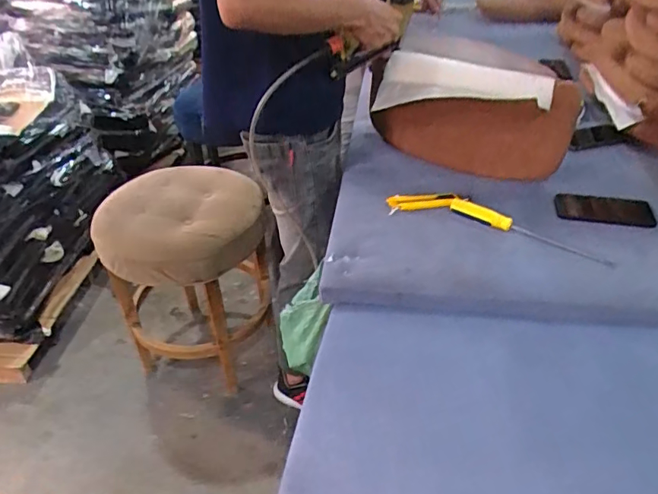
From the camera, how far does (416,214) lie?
0.945 m

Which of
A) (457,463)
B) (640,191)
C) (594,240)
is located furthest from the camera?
(640,191)

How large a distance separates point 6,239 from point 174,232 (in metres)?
0.817

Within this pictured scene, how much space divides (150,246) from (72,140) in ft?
3.426

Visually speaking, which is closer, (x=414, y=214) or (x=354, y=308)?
(x=354, y=308)

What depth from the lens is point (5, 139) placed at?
176.4cm

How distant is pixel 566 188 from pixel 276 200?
58.8cm

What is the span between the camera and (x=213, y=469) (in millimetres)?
1446

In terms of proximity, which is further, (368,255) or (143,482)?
(143,482)

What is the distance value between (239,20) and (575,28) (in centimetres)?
102.3

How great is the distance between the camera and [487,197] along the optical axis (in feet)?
3.237

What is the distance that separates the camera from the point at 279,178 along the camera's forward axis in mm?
1107

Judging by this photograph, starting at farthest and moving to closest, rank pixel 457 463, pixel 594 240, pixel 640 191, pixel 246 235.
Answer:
pixel 246 235 → pixel 640 191 → pixel 594 240 → pixel 457 463

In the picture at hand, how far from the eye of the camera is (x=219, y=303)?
1397 mm

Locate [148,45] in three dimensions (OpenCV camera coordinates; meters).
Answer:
(-0.817, -0.913, 2.357)

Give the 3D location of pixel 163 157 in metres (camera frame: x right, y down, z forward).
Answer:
(-0.839, -0.453, 2.644)

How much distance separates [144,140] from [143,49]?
19.57 inches

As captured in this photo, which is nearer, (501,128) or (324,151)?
(501,128)

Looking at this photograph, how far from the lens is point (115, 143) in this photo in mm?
2522

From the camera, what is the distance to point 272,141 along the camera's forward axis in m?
1.035

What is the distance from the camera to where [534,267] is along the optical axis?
0.842 metres

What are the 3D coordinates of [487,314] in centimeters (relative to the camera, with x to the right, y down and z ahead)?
(23.7, 10.1, 77.9)

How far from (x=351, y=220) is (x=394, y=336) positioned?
0.274 metres
